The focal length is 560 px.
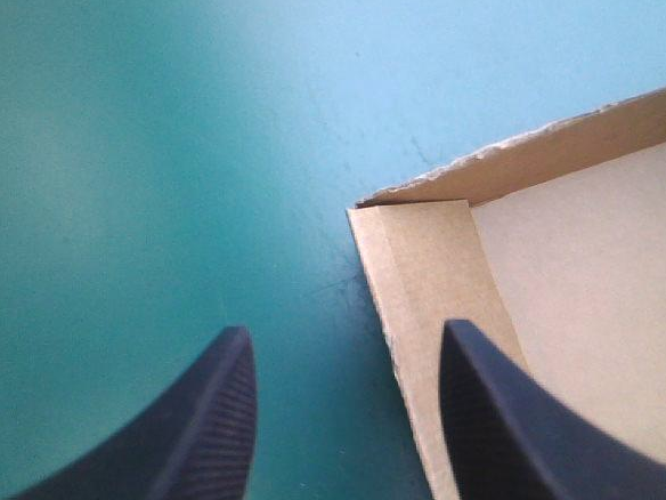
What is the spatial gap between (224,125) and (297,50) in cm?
6.8

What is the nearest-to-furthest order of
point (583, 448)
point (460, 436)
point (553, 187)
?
point (583, 448) → point (460, 436) → point (553, 187)

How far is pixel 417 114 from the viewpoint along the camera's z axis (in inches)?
13.80

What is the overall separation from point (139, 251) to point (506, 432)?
321mm

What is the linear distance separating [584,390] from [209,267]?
0.748ft

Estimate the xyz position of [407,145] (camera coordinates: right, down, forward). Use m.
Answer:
(0.047, -0.066, 0.350)

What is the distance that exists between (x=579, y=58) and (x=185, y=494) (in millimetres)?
349

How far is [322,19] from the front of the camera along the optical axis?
1.197ft

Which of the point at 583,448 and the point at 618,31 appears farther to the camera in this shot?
the point at 618,31

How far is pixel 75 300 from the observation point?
36.3 centimetres

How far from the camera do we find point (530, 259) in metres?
0.318

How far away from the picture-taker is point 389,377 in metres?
0.342

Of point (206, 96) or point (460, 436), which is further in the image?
point (206, 96)

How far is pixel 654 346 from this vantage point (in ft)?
1.003

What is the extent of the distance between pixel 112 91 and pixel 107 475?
35.7 cm

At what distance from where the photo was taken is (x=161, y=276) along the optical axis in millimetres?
360

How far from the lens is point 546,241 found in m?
0.318

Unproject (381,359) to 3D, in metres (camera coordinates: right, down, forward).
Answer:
(0.029, 0.065, 0.344)

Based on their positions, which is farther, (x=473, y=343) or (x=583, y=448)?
(x=473, y=343)

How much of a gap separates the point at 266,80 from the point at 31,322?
0.213m

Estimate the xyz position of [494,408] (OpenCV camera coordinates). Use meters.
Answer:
(0.024, 0.023, 0.085)

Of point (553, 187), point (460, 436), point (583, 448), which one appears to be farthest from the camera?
point (553, 187)

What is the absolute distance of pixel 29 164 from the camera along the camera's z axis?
0.376 metres
